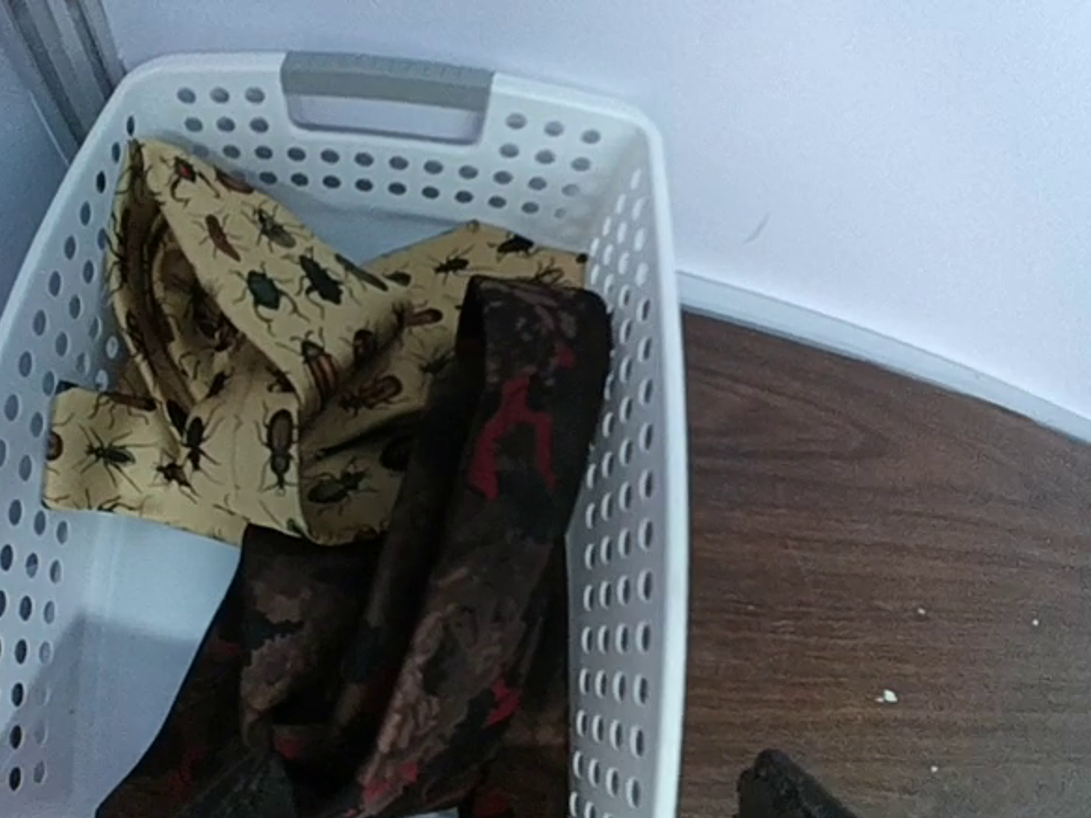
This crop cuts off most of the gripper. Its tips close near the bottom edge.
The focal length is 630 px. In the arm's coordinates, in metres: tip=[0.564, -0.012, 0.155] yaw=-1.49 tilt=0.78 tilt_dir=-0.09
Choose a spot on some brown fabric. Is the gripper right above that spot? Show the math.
Brown fabric: pixel (385, 660)
Where the gripper would land: (468, 745)
Gap right in the picture ≈ -0.024 m
Gap up in the picture ≈ 0.023 m
Picture right, in the arm's axes = (cos(yaw), sin(yaw)) = (cos(-1.49), sin(-1.49)) = (0.081, -0.997)
Picture up, in the arm's axes = (-sin(yaw), cos(yaw)) = (0.997, 0.081)
Move = gap right × picture right + gap up × picture up = -0.024 × (0.081, -0.997) + 0.023 × (0.997, 0.081) = (0.021, 0.026) m
New position = tip + move = (0.564, -0.012) + (0.021, 0.026) = (0.585, 0.014) m
Length of the move = √(0.021² + 0.026²) = 0.033 m
Lined up (within 0.02 m)? 0.033 ≥ 0.02, so no
